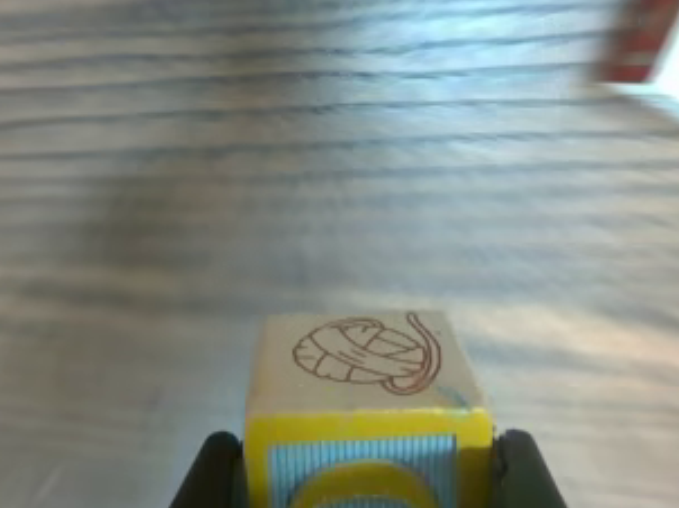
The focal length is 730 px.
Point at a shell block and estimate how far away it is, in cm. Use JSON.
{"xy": [369, 421], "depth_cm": 7.8}
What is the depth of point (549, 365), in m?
0.191
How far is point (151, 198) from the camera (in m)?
0.176
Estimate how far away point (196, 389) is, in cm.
18.5
